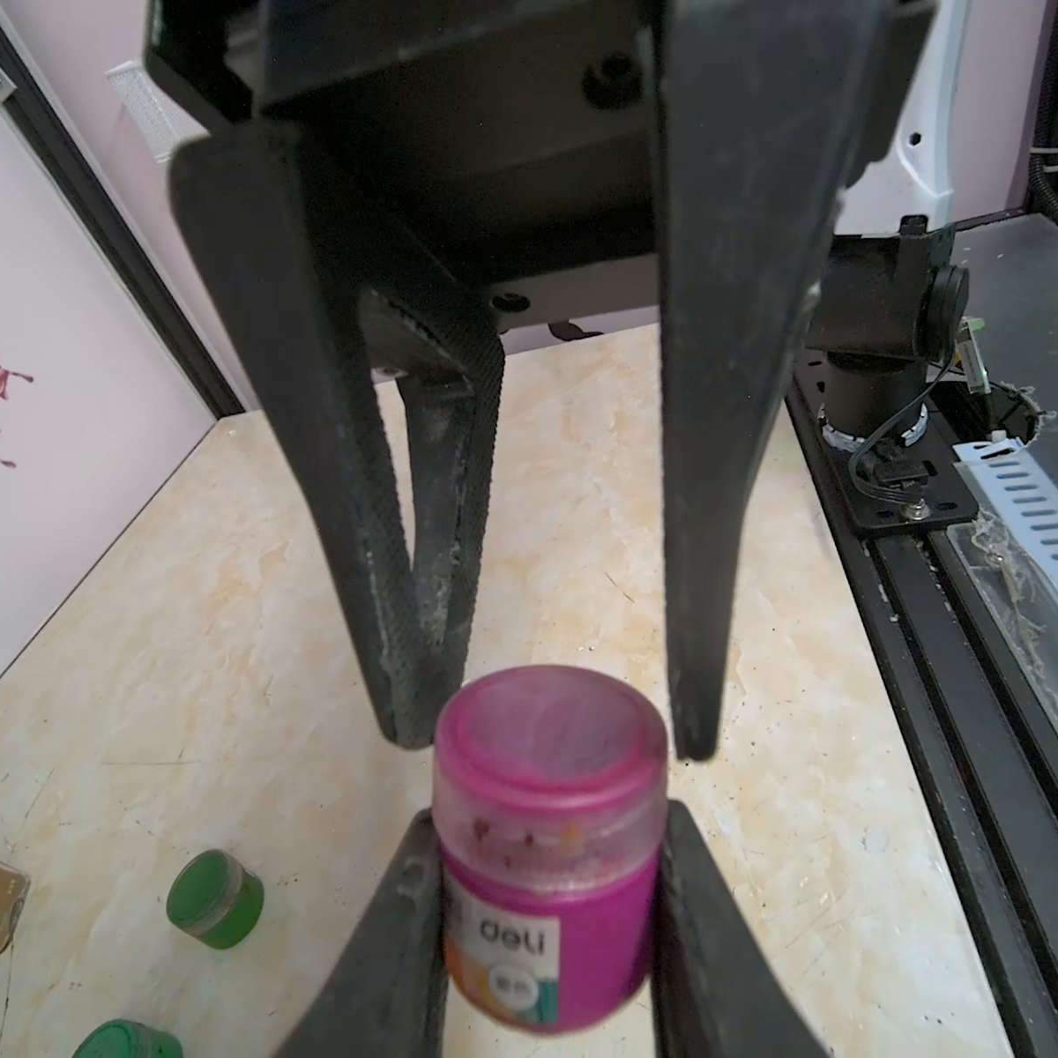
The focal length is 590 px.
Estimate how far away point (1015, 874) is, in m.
0.244
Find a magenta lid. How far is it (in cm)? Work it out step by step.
Position in the image: (553, 740)
Edge pixels: (434, 775), (665, 781)
Span in the image = √((665 - 434)² + (781 - 775)²) = 231 px
Actual span ≈ 3.0 cm
Distance from the camera = focal length × actual span / span in the image = 590 × 3.0 / 231 = 7.7 cm
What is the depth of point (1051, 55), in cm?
56.3
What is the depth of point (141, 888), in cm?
34.4
